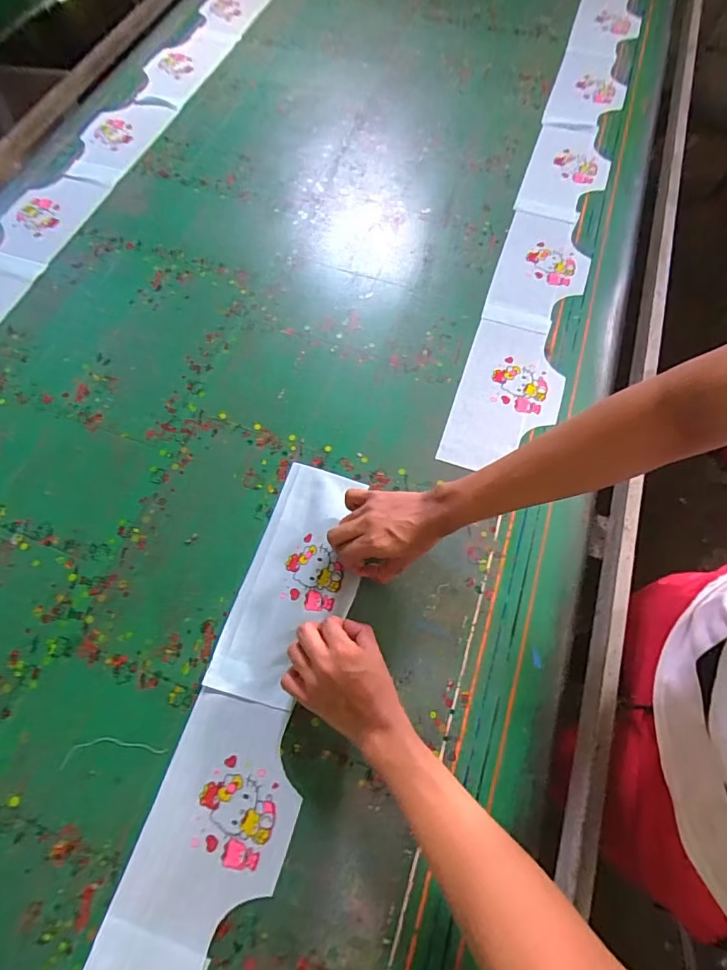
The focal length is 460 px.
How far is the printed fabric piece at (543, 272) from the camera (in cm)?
80.4
